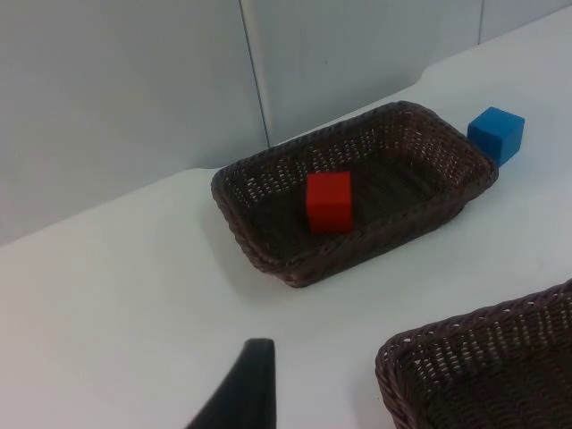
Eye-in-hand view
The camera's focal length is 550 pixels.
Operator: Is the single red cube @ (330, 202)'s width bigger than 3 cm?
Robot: Yes
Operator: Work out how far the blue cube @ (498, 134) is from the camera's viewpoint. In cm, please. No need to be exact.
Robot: About 67 cm.
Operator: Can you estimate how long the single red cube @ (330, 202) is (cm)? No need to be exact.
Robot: Somewhere around 7 cm.
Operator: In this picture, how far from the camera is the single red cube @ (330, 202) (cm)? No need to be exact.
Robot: Somewhere near 60 cm.
